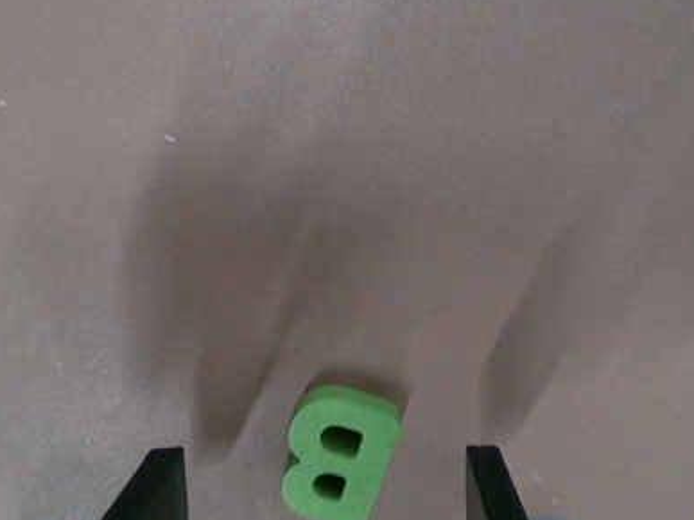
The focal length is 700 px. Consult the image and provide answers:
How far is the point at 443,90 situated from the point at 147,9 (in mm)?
67

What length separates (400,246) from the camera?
162mm

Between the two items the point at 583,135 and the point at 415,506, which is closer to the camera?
the point at 583,135

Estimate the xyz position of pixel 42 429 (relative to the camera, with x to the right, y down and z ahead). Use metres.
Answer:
(-0.073, 0.041, 0.171)

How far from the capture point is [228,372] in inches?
6.63

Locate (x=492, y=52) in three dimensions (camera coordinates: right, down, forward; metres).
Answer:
(0.032, -0.046, 0.151)

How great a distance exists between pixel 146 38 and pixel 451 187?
75 mm

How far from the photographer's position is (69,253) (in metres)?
0.160

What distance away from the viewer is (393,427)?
163 millimetres

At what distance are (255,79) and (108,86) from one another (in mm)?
32

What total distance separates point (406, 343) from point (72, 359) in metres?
0.079

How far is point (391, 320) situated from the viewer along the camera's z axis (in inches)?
6.54

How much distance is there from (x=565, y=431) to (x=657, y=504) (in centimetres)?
3.3

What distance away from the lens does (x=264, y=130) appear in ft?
0.507

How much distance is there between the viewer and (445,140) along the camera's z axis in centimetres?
15.6

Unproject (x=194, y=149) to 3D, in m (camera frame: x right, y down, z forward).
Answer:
(-0.034, -0.025, 0.155)

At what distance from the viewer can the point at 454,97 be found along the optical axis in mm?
154

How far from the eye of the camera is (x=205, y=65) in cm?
15.1

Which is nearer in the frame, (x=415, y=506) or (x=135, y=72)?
(x=135, y=72)

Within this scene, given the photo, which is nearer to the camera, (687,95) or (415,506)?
(687,95)

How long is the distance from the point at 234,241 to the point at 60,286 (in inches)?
1.64
